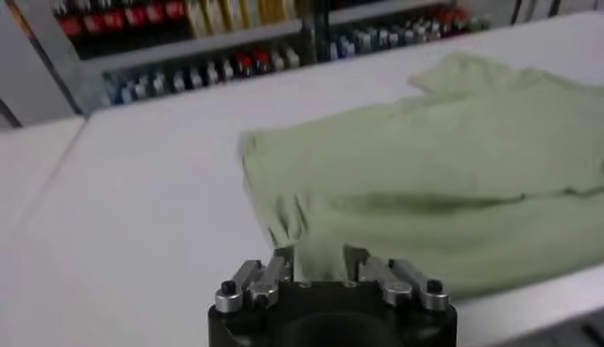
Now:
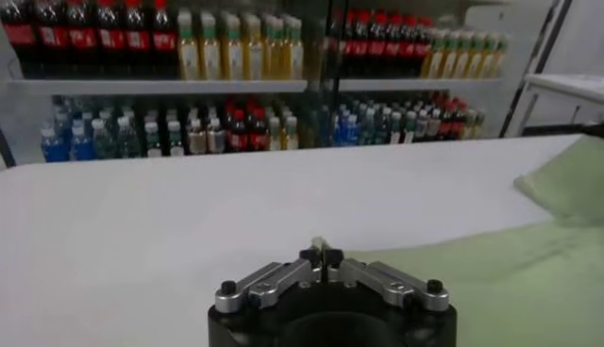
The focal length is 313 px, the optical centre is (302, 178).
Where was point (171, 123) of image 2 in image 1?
[194, 79]
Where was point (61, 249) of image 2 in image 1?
[132, 144]
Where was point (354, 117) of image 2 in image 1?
[352, 46]
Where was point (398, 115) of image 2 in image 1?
[396, 37]
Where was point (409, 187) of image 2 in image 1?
[338, 88]
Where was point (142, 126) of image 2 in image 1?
[173, 85]
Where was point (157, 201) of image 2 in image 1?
[177, 117]
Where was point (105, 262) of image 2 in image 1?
[153, 146]
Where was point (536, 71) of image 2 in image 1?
out of view
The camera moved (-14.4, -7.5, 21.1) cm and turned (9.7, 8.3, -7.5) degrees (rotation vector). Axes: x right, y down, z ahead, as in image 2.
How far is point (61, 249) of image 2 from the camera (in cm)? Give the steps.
Same point in image 1: (132, 144)
Lens distortion: small
Without the rotation = (132, 144) rotated by (-9.7, -8.3, 7.5) degrees = (73, 169)
Disparity in y = 169 − 249 = -80 px
Pixels from centre = 169 − 178 = -9 px
Depth = (focal length × move down − pixels from centre × move ahead) / disparity = (313 × (-7.5) − (-9) × 21.1) / (-80) = (-2347.5 − (-189.9)) / (-80) = -2157.6 / (-80) = 27.0 cm
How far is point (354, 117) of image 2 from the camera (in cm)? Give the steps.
Same point in image 1: (352, 46)
Lens distortion: small
Without the rotation = (352, 46) rotated by (-9.7, -8.3, 7.5) degrees = (317, 110)
Disparity in x = 317 − 354 = -37 px
Pixels from centre = 317 − 302 = 15 px
Depth = (focal length × move right − pixels from centre × move ahead) / disparity = (313 × (-14.4) − 15 × 21.1) / (-37) = (-4507.2 − 316.5) / (-37) = -4823.7 / (-37) = 130.4 cm
